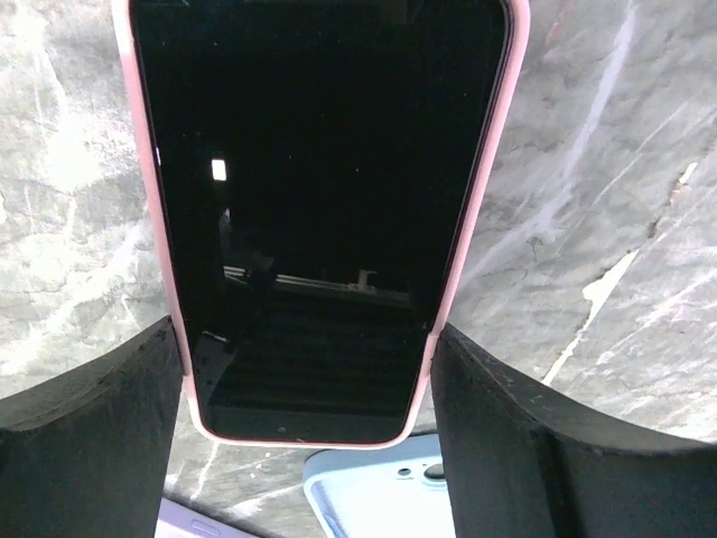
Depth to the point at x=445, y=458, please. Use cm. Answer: 12.7 cm, roughly.
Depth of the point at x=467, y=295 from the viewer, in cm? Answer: Roughly 15.3 cm.
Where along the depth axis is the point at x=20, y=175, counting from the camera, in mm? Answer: It's 111 mm away.
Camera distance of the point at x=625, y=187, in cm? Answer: Approximately 13.3 cm.
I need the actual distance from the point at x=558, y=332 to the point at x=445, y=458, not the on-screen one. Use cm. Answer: 6.9 cm or so.
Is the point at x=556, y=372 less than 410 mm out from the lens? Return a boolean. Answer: true
